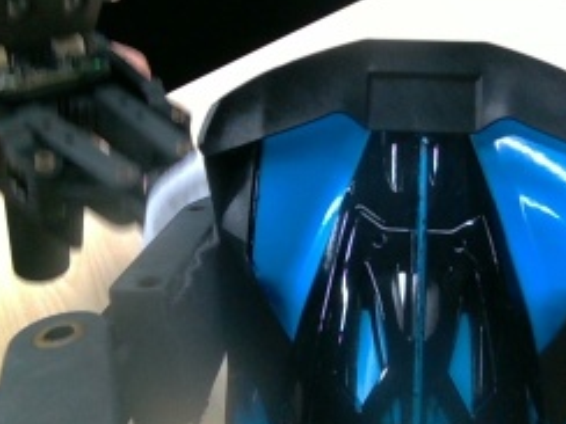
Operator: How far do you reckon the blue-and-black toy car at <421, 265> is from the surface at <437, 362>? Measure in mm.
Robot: 15 millimetres
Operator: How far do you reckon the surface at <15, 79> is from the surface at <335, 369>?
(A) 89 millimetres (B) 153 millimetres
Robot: B
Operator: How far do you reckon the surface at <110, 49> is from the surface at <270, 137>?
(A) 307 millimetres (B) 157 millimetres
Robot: B
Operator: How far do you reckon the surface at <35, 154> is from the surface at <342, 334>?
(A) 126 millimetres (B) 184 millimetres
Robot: A
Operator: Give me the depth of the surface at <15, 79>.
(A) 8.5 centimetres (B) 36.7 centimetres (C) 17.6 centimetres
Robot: C
